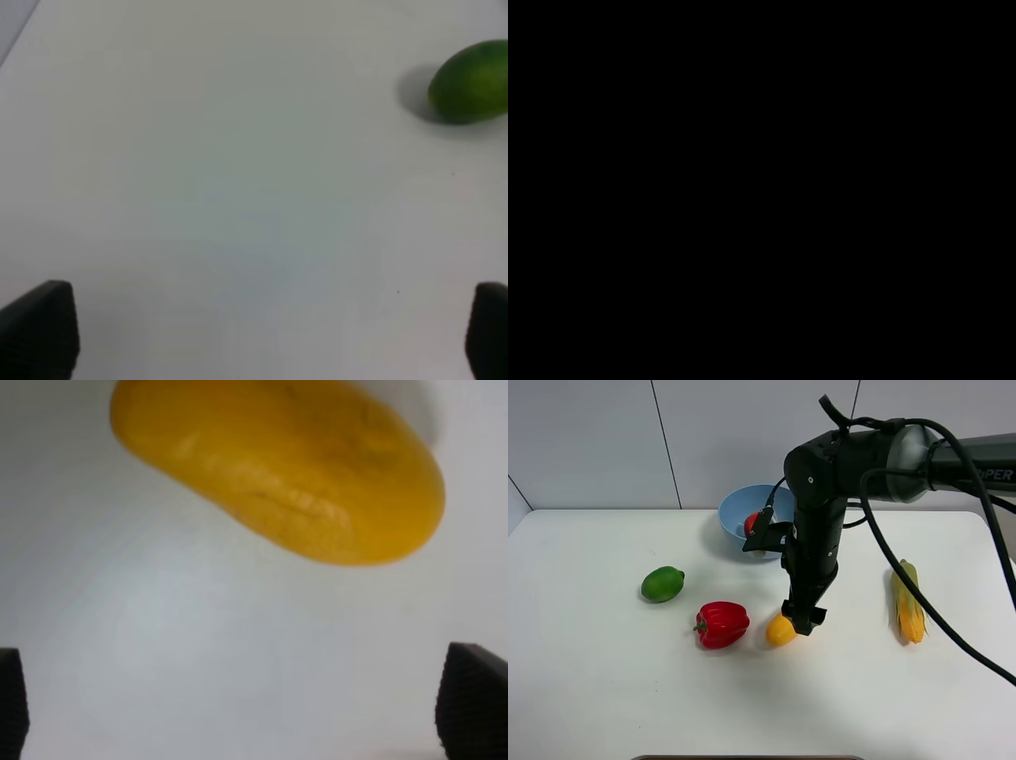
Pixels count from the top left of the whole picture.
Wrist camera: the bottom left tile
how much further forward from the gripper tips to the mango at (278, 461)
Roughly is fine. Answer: approx. 6 cm
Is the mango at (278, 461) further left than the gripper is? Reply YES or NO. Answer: NO
